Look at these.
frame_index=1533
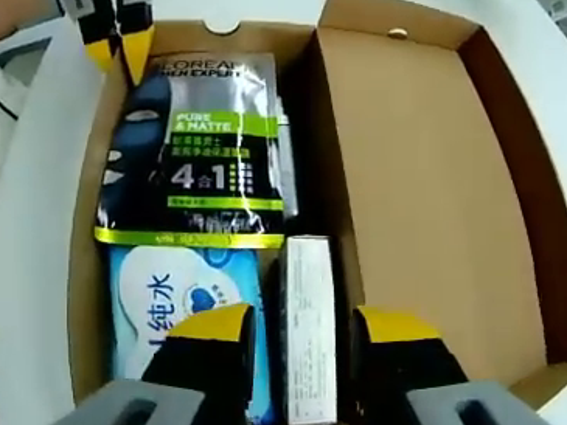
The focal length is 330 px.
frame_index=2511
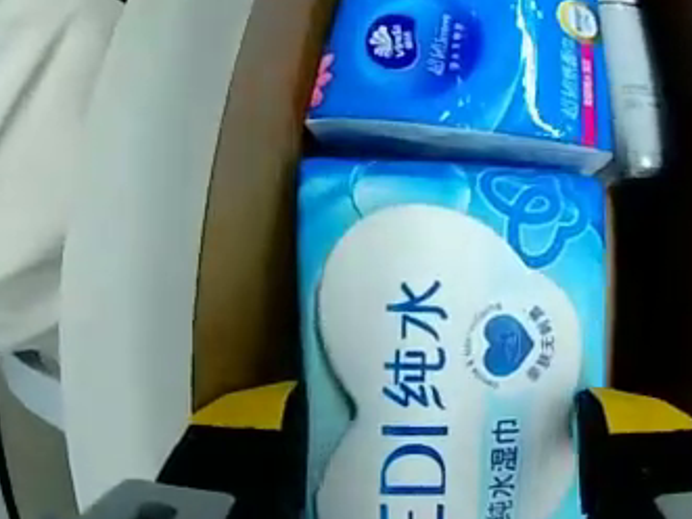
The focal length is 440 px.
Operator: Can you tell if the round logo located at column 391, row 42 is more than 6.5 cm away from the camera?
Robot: yes
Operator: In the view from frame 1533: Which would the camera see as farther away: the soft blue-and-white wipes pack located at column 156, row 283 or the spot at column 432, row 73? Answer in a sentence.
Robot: From the camera's viewpoint, the farther of the soft blue-and-white wipes pack located at column 156, row 283 and the spot at column 432, row 73 is the spot at column 432, row 73.
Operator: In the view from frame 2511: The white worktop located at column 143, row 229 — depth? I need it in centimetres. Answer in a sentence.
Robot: Looking through the camera, the white worktop located at column 143, row 229 is about 19.8 cm away.
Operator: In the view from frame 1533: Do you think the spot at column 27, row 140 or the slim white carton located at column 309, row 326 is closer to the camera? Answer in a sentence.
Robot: Out of the spot at column 27, row 140 and the slim white carton located at column 309, row 326, closest to the camera is the slim white carton located at column 309, row 326.
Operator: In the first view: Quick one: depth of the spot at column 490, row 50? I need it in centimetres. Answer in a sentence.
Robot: Along the camera's viewing axis, the spot at column 490, row 50 is 22.4 cm out.
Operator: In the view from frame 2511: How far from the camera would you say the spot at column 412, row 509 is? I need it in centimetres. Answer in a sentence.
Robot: The spot at column 412, row 509 sits 10.8 cm from the camera.
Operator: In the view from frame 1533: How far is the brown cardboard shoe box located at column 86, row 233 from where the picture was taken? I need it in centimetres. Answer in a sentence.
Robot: The distance from the camera to the brown cardboard shoe box located at column 86, row 233 comes out to 16.6 cm.
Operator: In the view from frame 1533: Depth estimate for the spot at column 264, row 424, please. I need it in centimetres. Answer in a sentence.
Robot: Looking through the camera, the spot at column 264, row 424 is about 16.7 cm away.
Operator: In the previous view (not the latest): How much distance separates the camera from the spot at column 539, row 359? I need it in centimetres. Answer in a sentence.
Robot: The spot at column 539, row 359 sits 17.1 cm from the camera.
